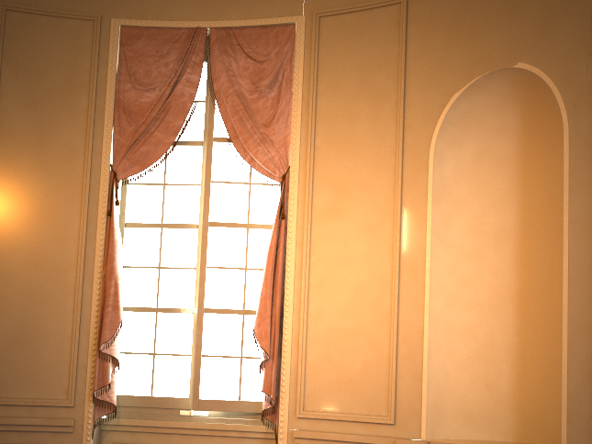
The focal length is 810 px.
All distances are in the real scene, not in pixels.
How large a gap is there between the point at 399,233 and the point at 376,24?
1.46m

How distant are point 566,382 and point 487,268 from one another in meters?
1.10

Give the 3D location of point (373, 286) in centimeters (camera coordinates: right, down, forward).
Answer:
(50, 42, 526)

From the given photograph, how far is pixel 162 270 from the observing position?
5.98m

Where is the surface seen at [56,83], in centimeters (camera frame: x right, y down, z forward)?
(-171, -98, 596)

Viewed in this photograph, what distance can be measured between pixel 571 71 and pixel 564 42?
18 cm

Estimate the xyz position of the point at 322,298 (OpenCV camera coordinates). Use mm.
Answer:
(178, 513, 5422)

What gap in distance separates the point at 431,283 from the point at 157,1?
2921 mm

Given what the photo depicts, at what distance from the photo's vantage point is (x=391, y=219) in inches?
208

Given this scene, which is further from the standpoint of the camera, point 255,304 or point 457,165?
point 255,304

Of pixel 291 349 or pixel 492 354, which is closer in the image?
pixel 492 354

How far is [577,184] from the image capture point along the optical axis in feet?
14.5

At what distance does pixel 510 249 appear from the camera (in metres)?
5.18

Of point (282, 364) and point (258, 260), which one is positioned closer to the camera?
point (282, 364)

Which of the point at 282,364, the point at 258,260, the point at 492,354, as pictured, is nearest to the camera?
the point at 492,354

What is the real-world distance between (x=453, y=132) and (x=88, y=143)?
8.43 feet

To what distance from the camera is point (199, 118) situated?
615cm

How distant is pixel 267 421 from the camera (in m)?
5.63

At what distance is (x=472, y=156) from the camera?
5.33 meters

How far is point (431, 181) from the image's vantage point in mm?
5153

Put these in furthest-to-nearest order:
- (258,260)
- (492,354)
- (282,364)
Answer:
(258,260) → (282,364) → (492,354)

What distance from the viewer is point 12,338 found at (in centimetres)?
561

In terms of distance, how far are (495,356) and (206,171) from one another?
7.90ft
